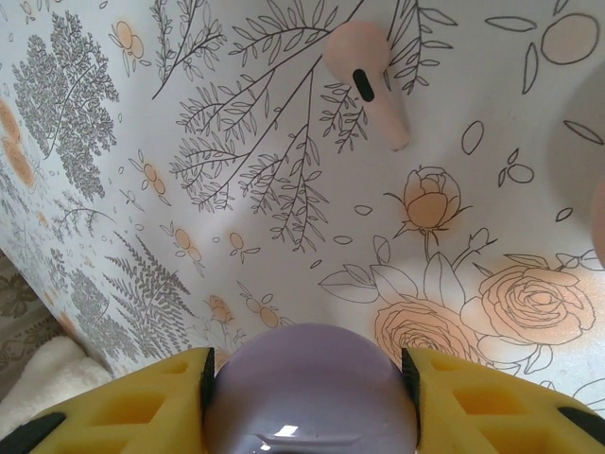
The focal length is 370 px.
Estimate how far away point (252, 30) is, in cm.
11.1
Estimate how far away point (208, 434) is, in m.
0.08
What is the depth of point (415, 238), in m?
0.11
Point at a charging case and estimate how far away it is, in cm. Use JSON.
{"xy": [312, 388], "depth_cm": 7.7}
